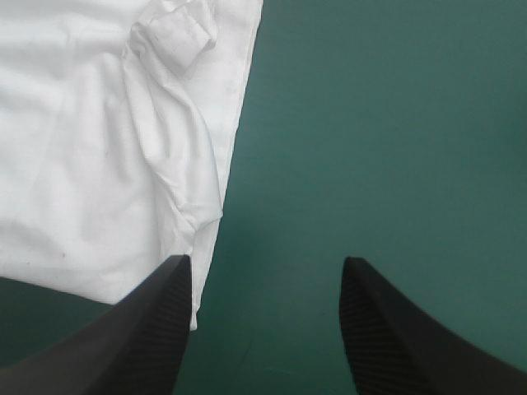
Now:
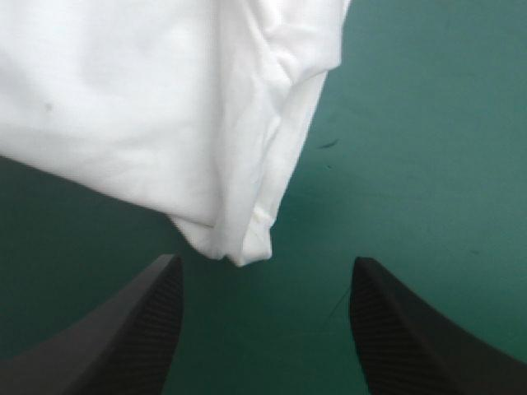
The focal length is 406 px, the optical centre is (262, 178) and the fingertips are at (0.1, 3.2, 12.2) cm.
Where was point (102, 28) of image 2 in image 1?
[92, 209]
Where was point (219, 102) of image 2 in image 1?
[158, 243]
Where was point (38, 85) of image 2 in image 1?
[57, 244]
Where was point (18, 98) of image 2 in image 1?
[46, 252]
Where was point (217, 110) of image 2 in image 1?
[158, 246]
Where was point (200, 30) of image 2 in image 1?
[147, 204]
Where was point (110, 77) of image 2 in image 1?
[97, 235]
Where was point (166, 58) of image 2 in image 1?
[128, 221]
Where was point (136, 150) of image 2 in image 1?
[113, 273]
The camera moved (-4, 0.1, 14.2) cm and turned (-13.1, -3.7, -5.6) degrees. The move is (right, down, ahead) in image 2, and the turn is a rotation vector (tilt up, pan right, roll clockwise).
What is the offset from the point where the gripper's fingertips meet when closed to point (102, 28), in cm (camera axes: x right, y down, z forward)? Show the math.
Same point in image 1: (92, 209)
Lens distortion: small
Without the rotation = (92, 209) rotated by (13.1, 3.7, 5.6) degrees = (122, 101)
Shift in y = 101 - 28 = 73 px
Pixels from centre = 101 - 178 = -77 px
Depth = (focal length * move down - pixels from centre * move ahead) / shift = (406 * 0.1 - (-77) * 14.2) / 73 = (40.6 - (-1093.4)) / 73 = 1134 / 73 = 15.5 cm
Right of the camera = (x - centre x) * depth / focal length = (102 - 262) * 15.5 / 406 = -6.1 cm
Down from the camera = (y - centre y) * depth / focal length = (28 - 178) * 15.5 / 406 = -5.7 cm
From the fingertips = (right, down, depth) - fingertips = (-6.1, -5.7, 15.5) - (0.1, 3.2, 12.2) = (-6.2, -8.9, 3.3) cm
Would the fingertips close on that exact spot? no
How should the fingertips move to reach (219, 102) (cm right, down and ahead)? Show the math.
Same point in image 1: (158, 243)
Lens distortion: small
Without the rotation = (158, 243) rotated by (13.1, 3.7, 5.6) degrees = (185, 140)
Shift in y = 140 - 102 = 38 px
Pixels from centre = 140 - 178 = -38 px
Depth = (focal length * move down - pixels from centre * move ahead) / shift = (406 * 0.1 - (-38) * 14.2) / 38 = (40.6 - (-539.6)) / 38 = 580.2 / 38 = 15.3 cm
Right of the camera = (x - centre x) * depth / focal length = (219 - 262) * 15.3 / 406 = -1.6 cm
Down from the camera = (y - centre y) * depth / focal length = (102 - 178) * 15.3 / 406 = -2.9 cm
From the fingertips = (right, down, depth) - fingertips = (-1.6, -2.9, 15.3) - (0.1, 3.2, 12.2) = (-1.7, -6.1, 3.1) cm
Would the fingertips close on that exact spot? no
